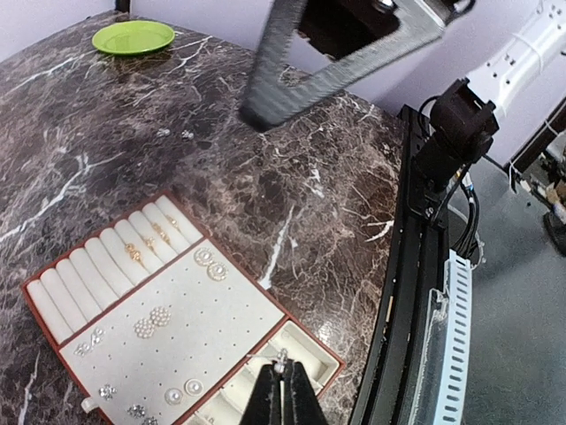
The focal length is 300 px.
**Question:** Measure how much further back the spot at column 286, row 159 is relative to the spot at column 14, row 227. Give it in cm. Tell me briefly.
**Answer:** Approximately 14.4cm.

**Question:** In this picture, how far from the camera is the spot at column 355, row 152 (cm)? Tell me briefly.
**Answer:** 40.5cm.

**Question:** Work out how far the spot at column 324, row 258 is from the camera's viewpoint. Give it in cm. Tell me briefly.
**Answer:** It's about 29.0cm away.

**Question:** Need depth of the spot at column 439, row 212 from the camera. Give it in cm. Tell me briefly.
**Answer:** It's about 36.7cm away.

